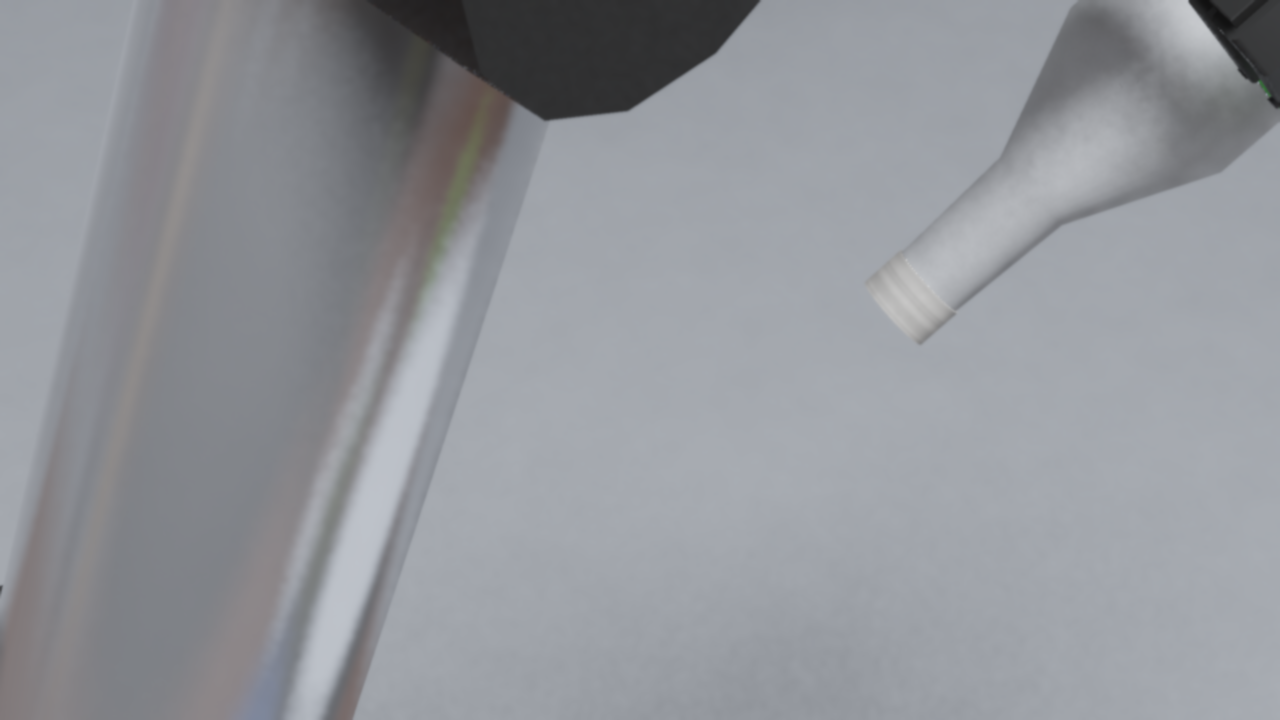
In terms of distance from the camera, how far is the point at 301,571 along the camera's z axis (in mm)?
390

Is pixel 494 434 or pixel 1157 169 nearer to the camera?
pixel 1157 169

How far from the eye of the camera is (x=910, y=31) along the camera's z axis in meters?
2.35

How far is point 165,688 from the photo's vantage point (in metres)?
0.40

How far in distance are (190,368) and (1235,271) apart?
186.0 cm

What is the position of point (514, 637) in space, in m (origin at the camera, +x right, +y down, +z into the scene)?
(-0.104, 0.229, 1.747)

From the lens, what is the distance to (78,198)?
209.1cm

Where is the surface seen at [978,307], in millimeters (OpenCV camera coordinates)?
(327, -51, 2046)

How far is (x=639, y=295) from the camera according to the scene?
2.04m

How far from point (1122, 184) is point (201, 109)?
0.43 meters

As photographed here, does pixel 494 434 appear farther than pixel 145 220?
Yes

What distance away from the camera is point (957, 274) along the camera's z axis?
0.73 m

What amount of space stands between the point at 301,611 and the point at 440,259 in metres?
0.08

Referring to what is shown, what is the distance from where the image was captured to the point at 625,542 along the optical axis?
1.82m

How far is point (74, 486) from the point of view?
38.9 centimetres

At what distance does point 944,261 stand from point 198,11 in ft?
1.38

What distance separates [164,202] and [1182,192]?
193.6 centimetres

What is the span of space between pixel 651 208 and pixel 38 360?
611 mm

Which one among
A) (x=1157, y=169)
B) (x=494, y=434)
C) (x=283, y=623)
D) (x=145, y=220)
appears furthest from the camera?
(x=494, y=434)

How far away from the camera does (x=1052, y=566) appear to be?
1.83 metres

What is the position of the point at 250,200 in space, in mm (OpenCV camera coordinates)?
(-65, -26, 351)

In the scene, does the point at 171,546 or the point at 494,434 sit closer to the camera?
the point at 171,546

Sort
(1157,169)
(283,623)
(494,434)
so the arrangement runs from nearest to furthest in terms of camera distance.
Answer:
(283,623), (1157,169), (494,434)
